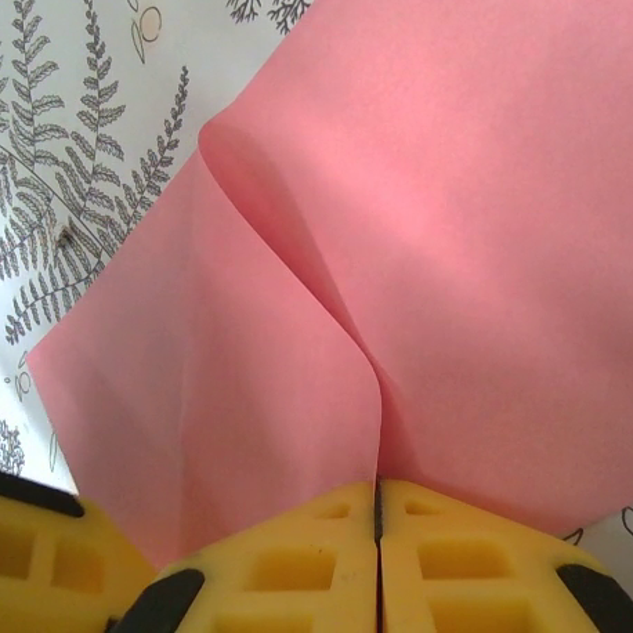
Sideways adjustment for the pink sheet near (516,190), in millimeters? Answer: Right: 20 millimeters.
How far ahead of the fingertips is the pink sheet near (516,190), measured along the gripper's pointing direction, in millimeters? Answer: 10 millimeters.
